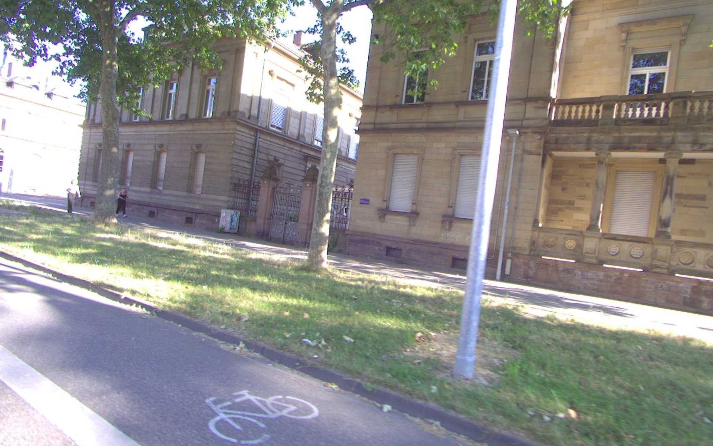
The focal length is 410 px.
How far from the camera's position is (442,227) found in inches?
553

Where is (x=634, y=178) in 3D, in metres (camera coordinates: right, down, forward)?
(8.85, -1.37, 12.84)

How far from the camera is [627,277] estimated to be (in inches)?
432

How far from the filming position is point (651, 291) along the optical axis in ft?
35.0

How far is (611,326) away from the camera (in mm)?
6973

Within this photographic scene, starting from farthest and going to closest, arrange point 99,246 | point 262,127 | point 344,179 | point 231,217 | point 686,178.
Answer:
point 344,179 → point 262,127 → point 231,217 → point 686,178 → point 99,246

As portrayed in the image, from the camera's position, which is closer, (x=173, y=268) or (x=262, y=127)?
(x=173, y=268)

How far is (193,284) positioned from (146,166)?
20068 millimetres

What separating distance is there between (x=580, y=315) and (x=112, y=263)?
953cm

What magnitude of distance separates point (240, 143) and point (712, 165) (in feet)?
60.9

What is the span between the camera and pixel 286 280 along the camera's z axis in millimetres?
8648

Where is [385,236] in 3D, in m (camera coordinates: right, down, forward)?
(1.09, 0.48, 15.30)

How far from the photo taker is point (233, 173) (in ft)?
67.4

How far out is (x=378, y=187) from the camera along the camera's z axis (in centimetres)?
1566

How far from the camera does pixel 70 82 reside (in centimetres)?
1978

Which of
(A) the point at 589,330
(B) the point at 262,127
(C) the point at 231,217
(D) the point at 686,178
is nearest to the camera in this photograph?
(A) the point at 589,330

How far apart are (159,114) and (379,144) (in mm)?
15207

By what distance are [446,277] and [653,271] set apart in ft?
18.0

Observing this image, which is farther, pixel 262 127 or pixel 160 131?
pixel 160 131

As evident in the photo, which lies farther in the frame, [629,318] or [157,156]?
[157,156]

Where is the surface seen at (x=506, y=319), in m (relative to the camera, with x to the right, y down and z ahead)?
(2.46, 1.53, 6.64)

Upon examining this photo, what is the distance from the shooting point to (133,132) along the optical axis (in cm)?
2561

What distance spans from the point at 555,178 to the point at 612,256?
11.8ft
